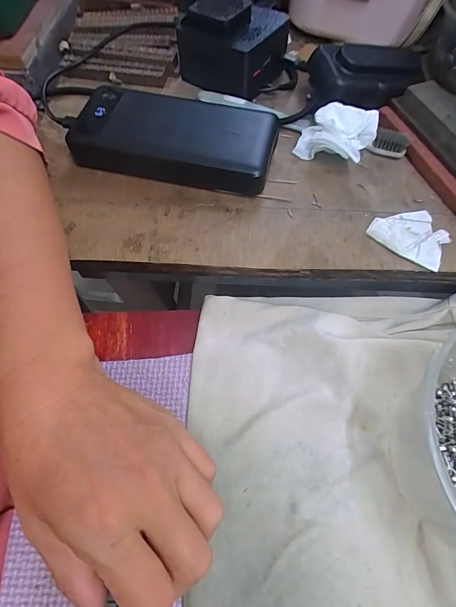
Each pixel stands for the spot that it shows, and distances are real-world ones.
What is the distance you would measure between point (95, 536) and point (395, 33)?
1.522 feet

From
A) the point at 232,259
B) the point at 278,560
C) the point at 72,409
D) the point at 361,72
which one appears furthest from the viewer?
the point at 361,72

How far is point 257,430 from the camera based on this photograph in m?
0.215

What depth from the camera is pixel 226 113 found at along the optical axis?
278 mm

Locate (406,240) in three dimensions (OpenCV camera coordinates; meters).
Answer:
(0.127, -0.045, 0.247)

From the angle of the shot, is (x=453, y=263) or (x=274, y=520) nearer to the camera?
(x=274, y=520)

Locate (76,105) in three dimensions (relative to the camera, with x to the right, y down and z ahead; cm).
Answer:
(-14.0, -18.3, 32.3)

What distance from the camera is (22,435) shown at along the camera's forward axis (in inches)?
5.94

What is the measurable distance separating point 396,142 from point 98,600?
347 mm

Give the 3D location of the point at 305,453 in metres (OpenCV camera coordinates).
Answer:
(0.047, 0.091, 0.210)

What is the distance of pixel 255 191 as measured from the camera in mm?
266

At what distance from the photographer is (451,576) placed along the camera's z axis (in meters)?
0.186

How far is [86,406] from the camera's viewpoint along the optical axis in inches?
6.50

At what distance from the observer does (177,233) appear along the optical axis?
0.255 m

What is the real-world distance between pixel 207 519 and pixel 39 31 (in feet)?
1.831

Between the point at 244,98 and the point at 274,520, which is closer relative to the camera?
the point at 274,520

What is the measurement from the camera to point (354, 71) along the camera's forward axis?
281 millimetres

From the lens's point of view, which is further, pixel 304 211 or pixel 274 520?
pixel 304 211

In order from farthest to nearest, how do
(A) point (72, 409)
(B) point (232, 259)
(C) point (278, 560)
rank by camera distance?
(B) point (232, 259)
(C) point (278, 560)
(A) point (72, 409)

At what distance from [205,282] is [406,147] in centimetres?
19.9

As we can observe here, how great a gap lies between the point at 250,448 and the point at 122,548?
95mm

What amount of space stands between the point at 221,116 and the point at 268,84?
0.251ft

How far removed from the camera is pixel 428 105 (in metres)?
0.269
